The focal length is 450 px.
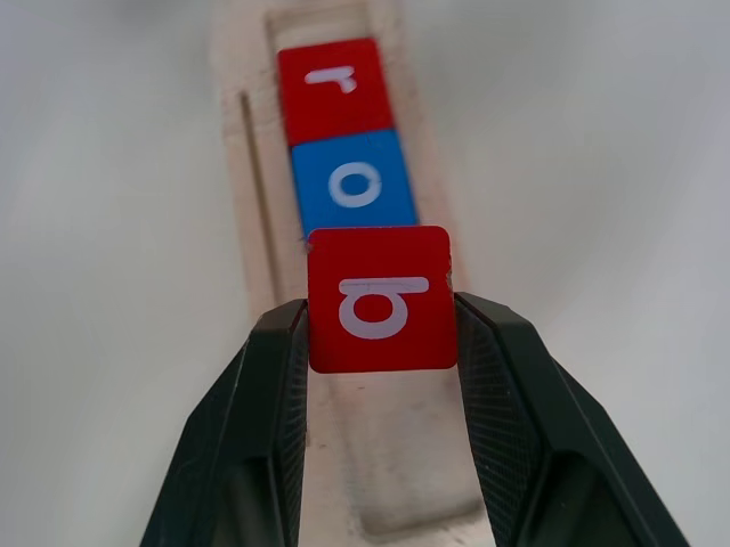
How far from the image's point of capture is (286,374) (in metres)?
0.07

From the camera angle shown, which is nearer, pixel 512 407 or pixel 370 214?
pixel 512 407

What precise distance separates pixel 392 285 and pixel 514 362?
36 mm

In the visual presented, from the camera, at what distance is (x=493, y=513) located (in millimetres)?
74

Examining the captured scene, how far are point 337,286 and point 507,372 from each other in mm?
42

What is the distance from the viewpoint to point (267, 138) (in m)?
0.14

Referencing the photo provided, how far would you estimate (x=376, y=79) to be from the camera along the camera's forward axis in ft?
0.47

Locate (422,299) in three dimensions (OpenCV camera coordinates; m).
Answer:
(0.014, 0.006, 0.098)

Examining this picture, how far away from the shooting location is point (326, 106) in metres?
0.14

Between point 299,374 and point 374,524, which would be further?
point 374,524

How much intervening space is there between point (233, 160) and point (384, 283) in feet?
0.24

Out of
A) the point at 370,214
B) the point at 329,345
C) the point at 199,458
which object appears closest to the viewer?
the point at 199,458

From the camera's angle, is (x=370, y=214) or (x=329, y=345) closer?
(x=329, y=345)

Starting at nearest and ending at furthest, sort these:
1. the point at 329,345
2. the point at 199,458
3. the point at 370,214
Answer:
the point at 199,458 < the point at 329,345 < the point at 370,214

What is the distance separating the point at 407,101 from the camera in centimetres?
14.2

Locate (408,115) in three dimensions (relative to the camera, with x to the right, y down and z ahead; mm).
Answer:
(16, -49, 141)

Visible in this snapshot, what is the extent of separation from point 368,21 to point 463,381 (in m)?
0.12

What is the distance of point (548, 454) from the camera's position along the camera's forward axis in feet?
0.19

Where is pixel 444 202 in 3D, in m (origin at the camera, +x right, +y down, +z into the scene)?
(0.026, -0.021, 0.136)

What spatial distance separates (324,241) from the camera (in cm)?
10.0

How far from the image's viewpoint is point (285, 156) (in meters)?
0.14

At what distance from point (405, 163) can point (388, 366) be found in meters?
0.07

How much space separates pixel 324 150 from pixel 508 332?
0.285 ft
